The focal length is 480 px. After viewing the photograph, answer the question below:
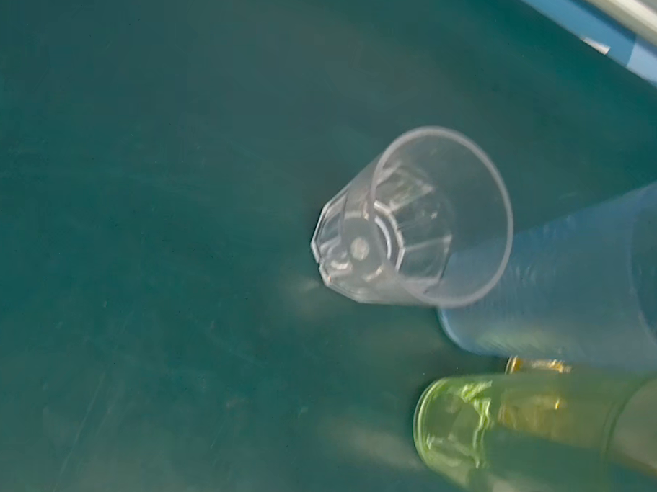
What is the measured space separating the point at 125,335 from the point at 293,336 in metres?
0.099

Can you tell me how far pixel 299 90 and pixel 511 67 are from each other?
0.191m

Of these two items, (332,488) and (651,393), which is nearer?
(651,393)

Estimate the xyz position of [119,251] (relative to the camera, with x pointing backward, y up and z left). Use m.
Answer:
(-0.257, -0.003, 0.118)

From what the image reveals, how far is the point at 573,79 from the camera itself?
1.443 ft

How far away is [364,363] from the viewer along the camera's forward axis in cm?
31.3

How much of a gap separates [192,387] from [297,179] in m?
0.135

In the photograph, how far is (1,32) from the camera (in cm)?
24.5

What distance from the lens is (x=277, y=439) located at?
0.923 feet

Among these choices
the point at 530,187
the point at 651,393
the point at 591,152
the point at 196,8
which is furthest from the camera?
the point at 591,152

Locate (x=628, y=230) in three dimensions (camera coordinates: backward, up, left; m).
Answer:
(-0.226, 0.006, -0.126)

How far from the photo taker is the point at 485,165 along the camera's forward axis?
10.34 inches

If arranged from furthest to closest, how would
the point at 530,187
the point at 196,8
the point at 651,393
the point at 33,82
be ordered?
the point at 530,187 → the point at 196,8 → the point at 33,82 → the point at 651,393

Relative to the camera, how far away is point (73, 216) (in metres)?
0.249

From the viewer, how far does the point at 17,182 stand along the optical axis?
0.784 ft

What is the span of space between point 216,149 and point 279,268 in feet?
0.257

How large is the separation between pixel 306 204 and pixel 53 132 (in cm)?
15.4

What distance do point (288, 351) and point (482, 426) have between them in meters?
0.111

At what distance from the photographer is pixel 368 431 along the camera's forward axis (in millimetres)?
308

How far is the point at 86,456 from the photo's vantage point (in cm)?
23.6

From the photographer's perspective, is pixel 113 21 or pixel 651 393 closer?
pixel 651 393

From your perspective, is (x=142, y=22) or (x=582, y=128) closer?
(x=142, y=22)

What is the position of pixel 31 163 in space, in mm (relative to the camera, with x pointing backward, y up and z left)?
(-243, 41, 161)
